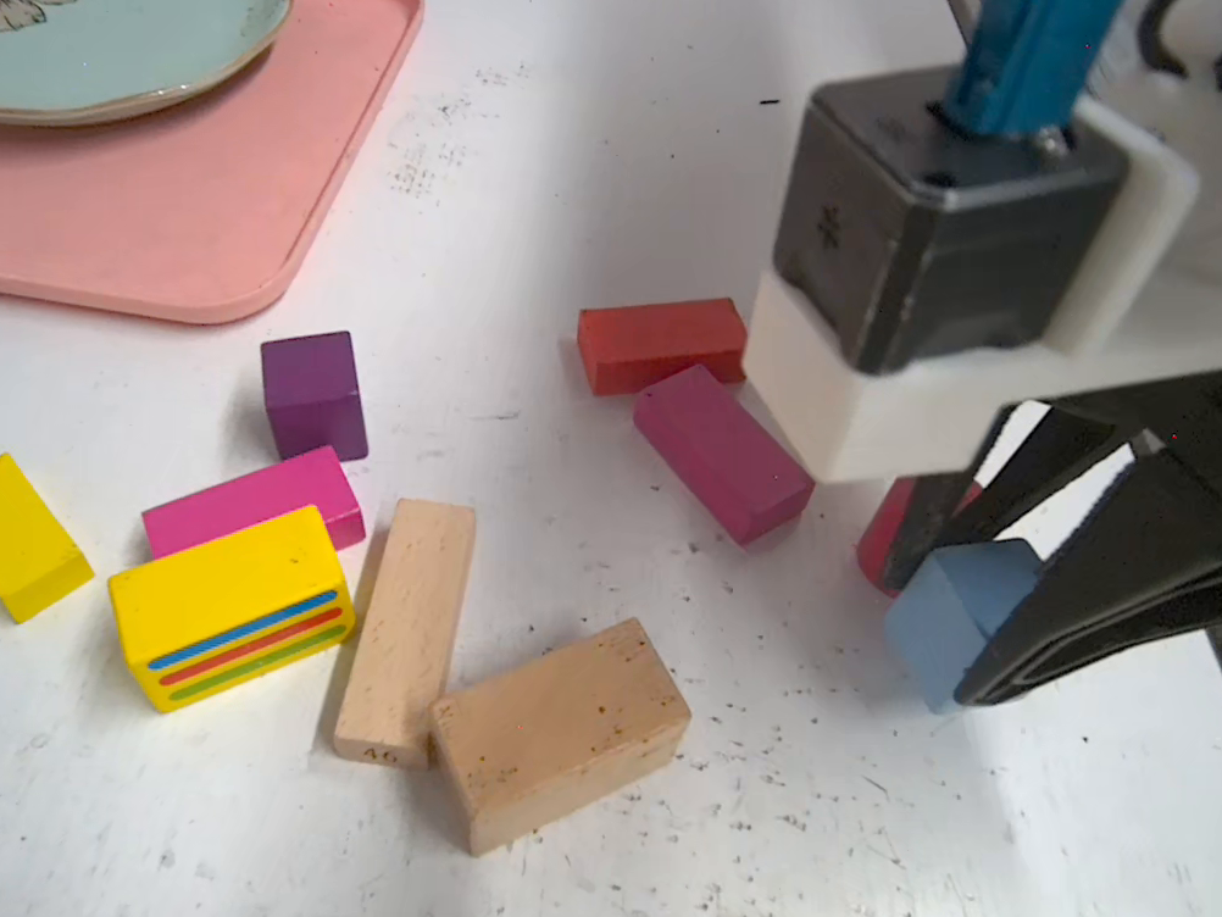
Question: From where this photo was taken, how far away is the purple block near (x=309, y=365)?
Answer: 26.6 cm

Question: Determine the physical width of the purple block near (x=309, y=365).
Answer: 2.9 cm

